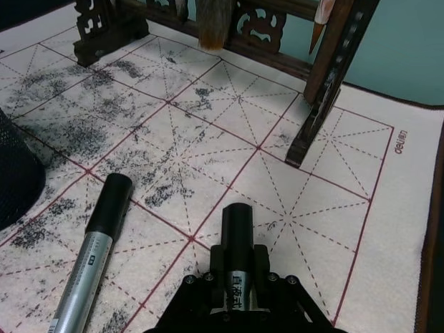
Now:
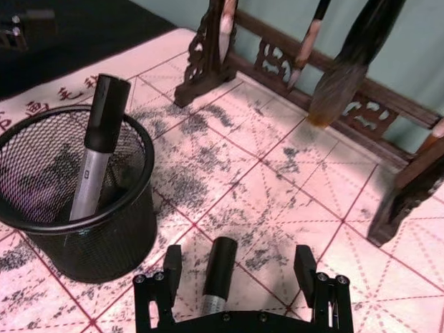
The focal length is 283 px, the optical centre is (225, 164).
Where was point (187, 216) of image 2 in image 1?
[80, 164]
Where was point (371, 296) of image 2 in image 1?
[286, 214]
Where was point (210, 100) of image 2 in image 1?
[119, 57]
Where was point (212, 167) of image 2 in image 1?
[114, 115]
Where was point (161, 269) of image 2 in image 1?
[45, 219]
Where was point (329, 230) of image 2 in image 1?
[241, 157]
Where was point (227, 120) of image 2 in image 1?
[136, 72]
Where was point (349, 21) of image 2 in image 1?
out of view
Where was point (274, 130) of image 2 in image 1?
[186, 74]
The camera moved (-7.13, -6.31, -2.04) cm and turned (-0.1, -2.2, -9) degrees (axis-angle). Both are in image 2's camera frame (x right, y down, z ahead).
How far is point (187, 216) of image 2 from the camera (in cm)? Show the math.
Same point in image 1: (80, 164)
Lens distortion: small
Without the rotation = (80, 164) rotated by (0.1, 2.2, 9) degrees = (95, 142)
Disparity in x = 95 - 187 = -92 px
Pixels from centre = 95 - 225 = -130 px
Depth = (focal length * move right - pixels from centre * move ahead) / disparity = (283 * (-7.13) - (-130) * (-2.04)) / (-92) = (-2017.79 - 265.2) / (-92) = -2282.99 / (-92) = 24.8 cm
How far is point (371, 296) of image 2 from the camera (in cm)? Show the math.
Same point in image 1: (286, 214)
Lens distortion: small
Without the rotation = (286, 214) rotated by (0.1, 2.2, 9) degrees = (289, 224)
Disparity in x = 289 - 371 = -82 px
Pixels from centre = 289 - 225 = 64 px
Depth = (focal length * move right - pixels from centre * move ahead) / disparity = (283 * (-7.13) - 64 * (-2.04)) / (-82) = (-2017.79 - (-130.56)) / (-82) = -1887.23 / (-82) = 23.0 cm
